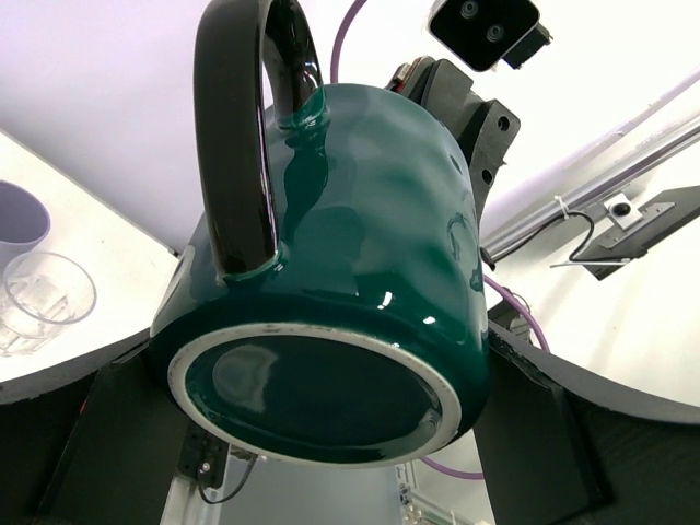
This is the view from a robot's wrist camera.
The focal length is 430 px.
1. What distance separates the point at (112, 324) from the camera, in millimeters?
I'd estimate 548 millimeters.
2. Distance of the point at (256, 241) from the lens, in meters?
It's 0.080 meters away.
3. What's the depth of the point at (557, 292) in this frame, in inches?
36.4 inches from the camera.
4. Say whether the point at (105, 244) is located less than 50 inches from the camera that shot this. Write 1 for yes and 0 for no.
1
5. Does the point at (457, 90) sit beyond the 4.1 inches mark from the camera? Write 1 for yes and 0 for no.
1
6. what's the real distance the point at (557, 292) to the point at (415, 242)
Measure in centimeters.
Around 94.4 centimeters.
